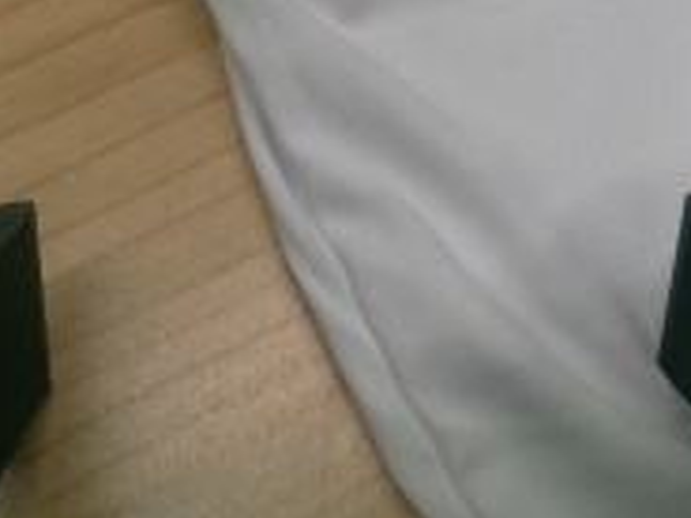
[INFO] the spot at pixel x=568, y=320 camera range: 11 centimeters
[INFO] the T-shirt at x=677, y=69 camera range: 13 centimeters
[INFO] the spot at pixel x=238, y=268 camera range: 11 centimeters
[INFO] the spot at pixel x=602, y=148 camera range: 12 centimeters
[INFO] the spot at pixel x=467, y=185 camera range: 12 centimeters
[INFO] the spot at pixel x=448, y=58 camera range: 12 centimeters
